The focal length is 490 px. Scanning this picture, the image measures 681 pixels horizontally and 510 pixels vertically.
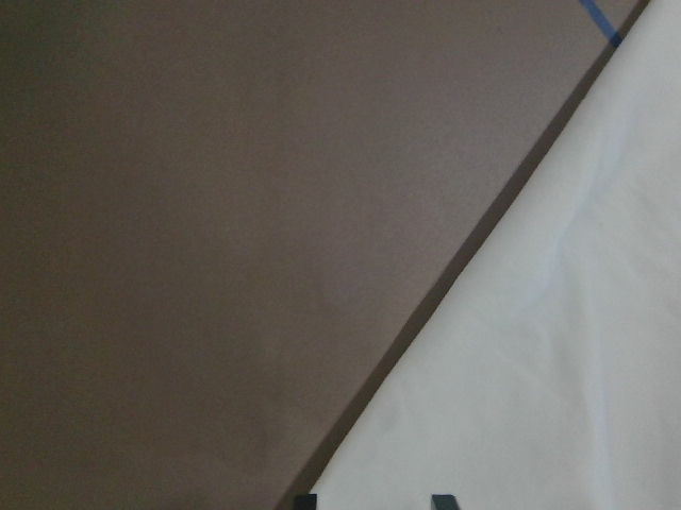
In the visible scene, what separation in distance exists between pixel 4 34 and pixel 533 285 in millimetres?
238

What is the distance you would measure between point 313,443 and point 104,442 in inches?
2.89

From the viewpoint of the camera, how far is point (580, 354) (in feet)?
0.827

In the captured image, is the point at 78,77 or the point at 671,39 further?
the point at 671,39

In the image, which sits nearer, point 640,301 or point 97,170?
point 97,170

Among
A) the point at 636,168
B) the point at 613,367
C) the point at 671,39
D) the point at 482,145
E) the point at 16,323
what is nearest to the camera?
the point at 16,323

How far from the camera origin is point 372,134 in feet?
0.708

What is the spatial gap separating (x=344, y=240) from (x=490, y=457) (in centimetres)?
11.9

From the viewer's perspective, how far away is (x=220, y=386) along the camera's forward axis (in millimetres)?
178

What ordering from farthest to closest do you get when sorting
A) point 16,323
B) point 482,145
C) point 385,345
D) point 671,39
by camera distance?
point 671,39 → point 482,145 → point 385,345 → point 16,323

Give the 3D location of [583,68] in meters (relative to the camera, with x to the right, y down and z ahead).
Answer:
(0.136, -0.107, 0.278)

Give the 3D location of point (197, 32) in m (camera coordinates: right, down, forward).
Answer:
(-0.055, -0.086, 0.188)

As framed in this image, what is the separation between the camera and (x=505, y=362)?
23.1 cm

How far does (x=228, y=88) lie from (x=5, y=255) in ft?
0.316

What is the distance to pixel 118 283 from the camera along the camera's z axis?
168mm

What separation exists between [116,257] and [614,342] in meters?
0.247

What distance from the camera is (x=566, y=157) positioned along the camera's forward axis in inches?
10.37

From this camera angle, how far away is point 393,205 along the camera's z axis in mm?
216

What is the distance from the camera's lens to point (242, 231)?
18.7 cm

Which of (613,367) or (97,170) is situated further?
(613,367)

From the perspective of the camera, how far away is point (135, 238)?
17.1cm

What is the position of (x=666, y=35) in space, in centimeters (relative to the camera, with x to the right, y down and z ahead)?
(20.9, -14.3, 31.5)

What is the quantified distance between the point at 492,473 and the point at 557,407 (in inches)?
1.91
